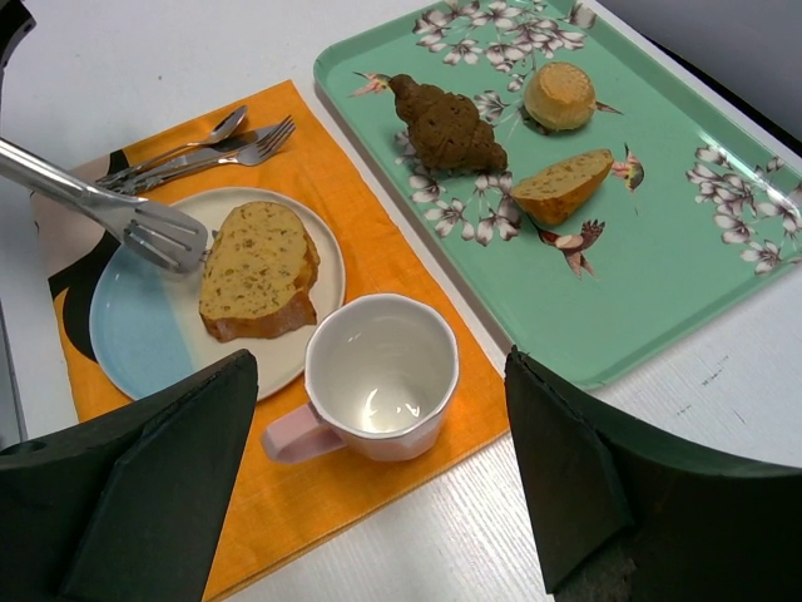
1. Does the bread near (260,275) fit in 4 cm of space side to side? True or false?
false
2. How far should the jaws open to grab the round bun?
The estimated width of the round bun is 6.3 cm.
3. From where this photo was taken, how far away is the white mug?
The camera sees the white mug at a depth of 33.0 cm.
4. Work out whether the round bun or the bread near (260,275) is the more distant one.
Between the round bun and the bread near (260,275), the more distant from the lens is the round bun.
